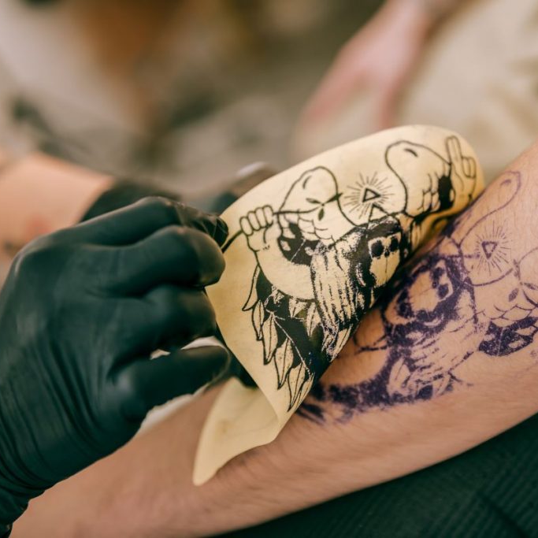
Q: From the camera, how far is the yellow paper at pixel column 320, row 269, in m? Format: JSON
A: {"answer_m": 0.264}
